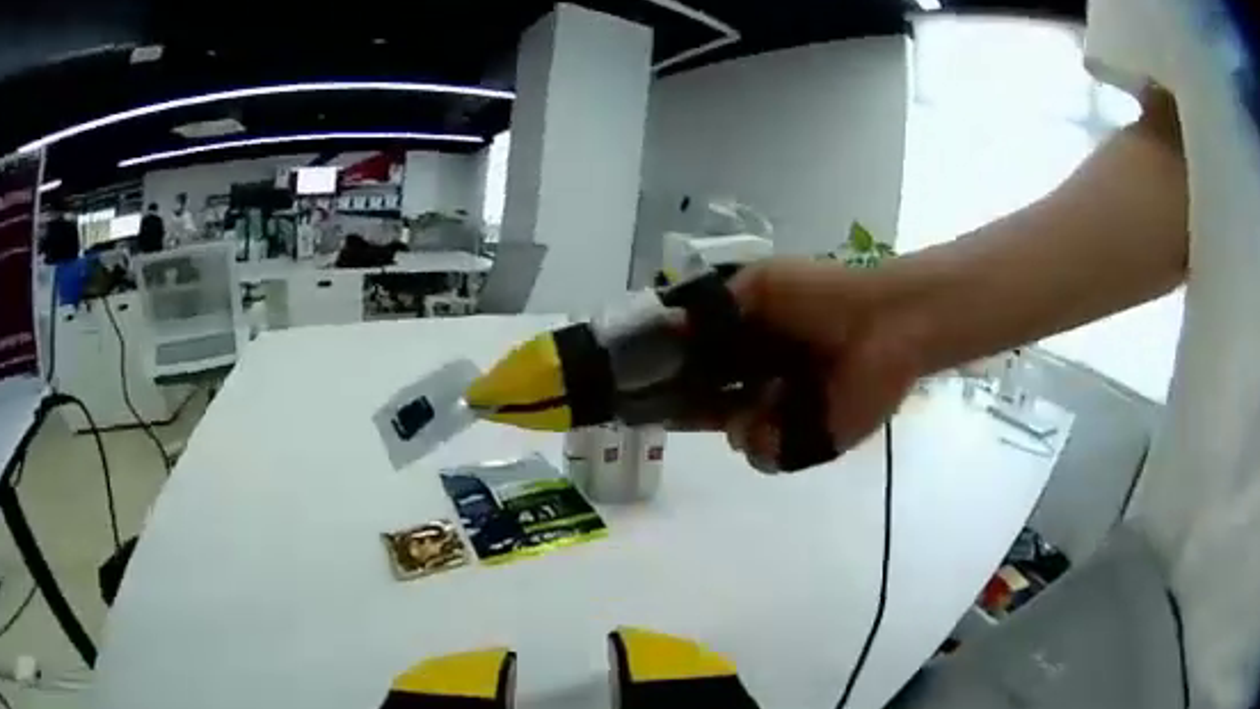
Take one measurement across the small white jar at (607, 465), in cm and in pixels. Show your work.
True size ~ 8.9 cm
Edges: (568, 465), (662, 465)
Size in the image = 662 - 568 = 94 px
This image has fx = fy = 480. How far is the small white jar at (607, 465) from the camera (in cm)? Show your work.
Depth = focal length * true size / size in the image = 480 * 8.9 / 94 = 45.4 cm
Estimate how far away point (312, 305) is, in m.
2.12
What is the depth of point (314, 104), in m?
4.07
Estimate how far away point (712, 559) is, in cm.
38.1
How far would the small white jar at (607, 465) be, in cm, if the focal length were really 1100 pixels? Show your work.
Depth = focal length * true size / size in the image = 1100 * 8.9 / 94 = 104.1 cm
